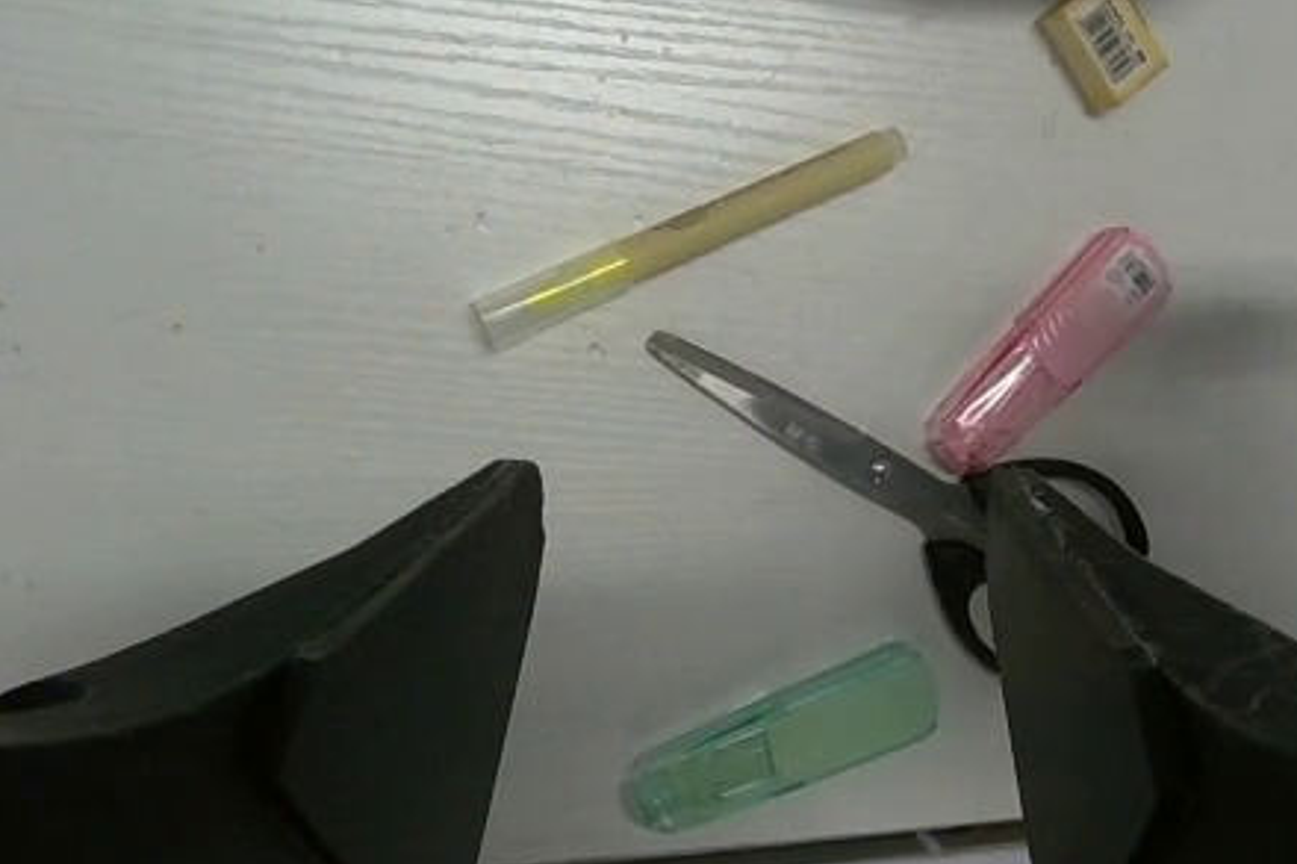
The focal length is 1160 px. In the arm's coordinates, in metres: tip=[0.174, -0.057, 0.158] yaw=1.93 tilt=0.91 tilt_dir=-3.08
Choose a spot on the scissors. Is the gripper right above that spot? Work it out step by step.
Scissors: at (897, 485)
Going straight down, the gripper lands at: (569, 410)
Gap right in the picture ≈ 0.089 m
Gap up in the picture ≈ -0.023 m
Picture right, in the arm's axes = (cos(yaw), sin(yaw)) = (cos(1.93), sin(1.93)) = (-0.352, 0.936)
Picture up, in the arm's axes = (-sin(yaw), cos(yaw)) = (-0.936, -0.352)
Move = gap right × picture right + gap up × picture up = 0.089 × (-0.352, 0.936) + (-0.023) × (-0.936, -0.352) = (-0.010, 0.091) m
Goal = tip + move = (0.174, -0.057) + (-0.010, 0.091) = (0.164, 0.034) m
Length of the move = √((-0.010)² + 0.091²) = 0.092 m
Lined up (within 0.02 m)? 0.092 ≥ 0.02, so no
